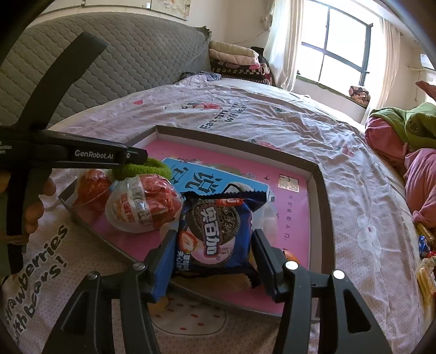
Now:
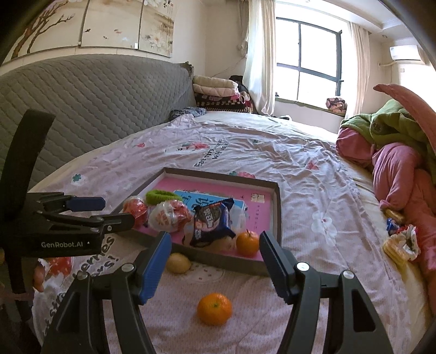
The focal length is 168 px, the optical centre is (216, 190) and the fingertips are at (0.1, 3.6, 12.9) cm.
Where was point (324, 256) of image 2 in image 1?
[372, 290]
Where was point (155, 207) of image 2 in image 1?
[117, 187]
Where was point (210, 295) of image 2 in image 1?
out of view
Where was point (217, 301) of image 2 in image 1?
out of view
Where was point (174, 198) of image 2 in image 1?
[156, 170]
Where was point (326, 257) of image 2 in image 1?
[374, 292]
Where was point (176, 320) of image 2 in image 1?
out of view
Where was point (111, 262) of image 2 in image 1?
[57, 267]
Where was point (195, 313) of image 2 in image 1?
out of view
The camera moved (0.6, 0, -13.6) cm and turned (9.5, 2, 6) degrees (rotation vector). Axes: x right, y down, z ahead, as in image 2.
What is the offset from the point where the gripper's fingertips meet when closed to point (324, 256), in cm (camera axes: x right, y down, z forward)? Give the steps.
Match in image 1: (372, 290)
Lens distortion: too large to triangulate
Depth ≈ 22.4 cm
Right of the camera ≈ 18.4 cm
Down from the camera ≈ 11.2 cm
Offset = (right, down, depth) - fingertips = (18.4, 11.2, 22.4) - (0.1, 3.6, 12.9) = (18.3, 7.6, 9.5) cm
Would the fingertips close on that exact spot? no
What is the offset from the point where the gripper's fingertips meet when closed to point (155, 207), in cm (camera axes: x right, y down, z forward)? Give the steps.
Match in image 1: (117, 187)
Lens distortion: too large to triangulate
Depth ≈ 26.6 cm
Right of the camera ≈ -10.3 cm
Down from the camera ≈ 2.9 cm
Offset = (right, down, depth) - fingertips = (-10.3, 2.9, 26.6) - (0.1, 3.6, 12.9) = (-10.4, -0.7, 13.7) cm
Would the fingertips close on that exact spot? no
